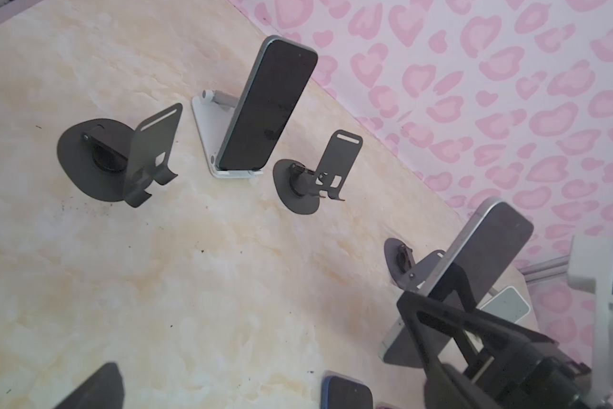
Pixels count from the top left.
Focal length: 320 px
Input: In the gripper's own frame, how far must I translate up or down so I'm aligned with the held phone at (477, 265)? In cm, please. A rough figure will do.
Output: 6 down
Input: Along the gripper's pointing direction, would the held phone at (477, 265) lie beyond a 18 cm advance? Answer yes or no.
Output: No
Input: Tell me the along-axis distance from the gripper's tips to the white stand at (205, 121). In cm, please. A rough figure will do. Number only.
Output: 34
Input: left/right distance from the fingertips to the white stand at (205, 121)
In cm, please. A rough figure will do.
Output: 8 to the left
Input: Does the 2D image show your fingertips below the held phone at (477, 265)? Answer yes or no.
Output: Yes
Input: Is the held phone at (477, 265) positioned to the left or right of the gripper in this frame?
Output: right
